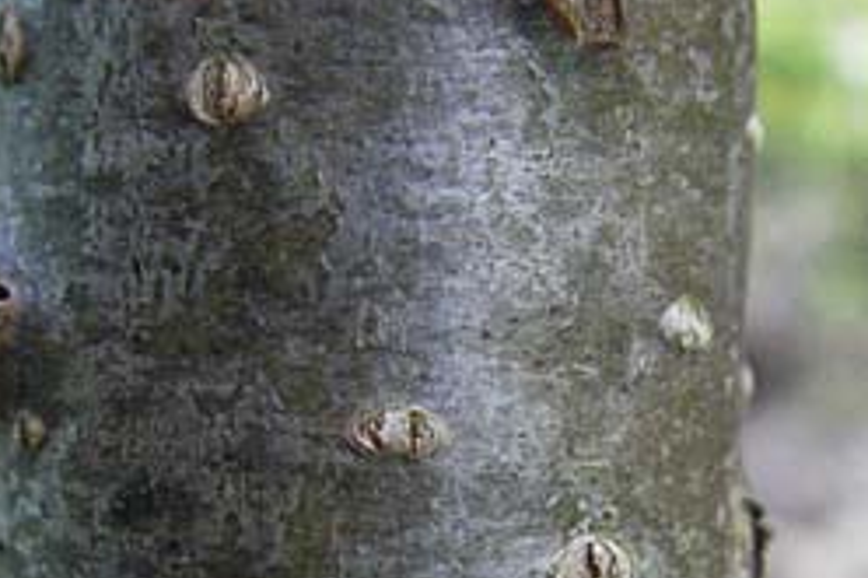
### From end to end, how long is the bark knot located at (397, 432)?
About 0.4 inches

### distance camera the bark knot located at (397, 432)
About 11.0 inches

